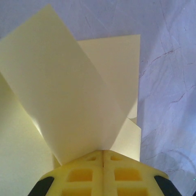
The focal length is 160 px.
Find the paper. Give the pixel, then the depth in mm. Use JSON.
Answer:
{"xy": [67, 94], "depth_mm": 67}

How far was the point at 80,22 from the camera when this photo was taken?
0.210ft

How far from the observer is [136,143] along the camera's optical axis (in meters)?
0.115

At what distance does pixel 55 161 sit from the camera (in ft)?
0.238

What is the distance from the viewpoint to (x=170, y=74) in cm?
12.4

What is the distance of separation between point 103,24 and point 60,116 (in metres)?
0.045

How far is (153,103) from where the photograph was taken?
0.119 meters

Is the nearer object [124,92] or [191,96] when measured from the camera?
[124,92]

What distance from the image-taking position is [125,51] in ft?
0.275

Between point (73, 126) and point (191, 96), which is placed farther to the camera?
point (191, 96)

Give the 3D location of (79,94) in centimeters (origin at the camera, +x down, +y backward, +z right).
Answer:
(-0.2, -7.1, -0.8)

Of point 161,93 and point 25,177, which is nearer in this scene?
point 25,177

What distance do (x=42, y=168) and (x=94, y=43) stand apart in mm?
59

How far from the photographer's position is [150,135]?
0.128 meters

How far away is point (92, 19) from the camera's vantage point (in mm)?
67

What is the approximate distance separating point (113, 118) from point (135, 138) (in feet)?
0.103

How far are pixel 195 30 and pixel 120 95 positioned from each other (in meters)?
0.100

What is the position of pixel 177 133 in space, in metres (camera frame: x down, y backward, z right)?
(0.038, -0.169, 0.086)
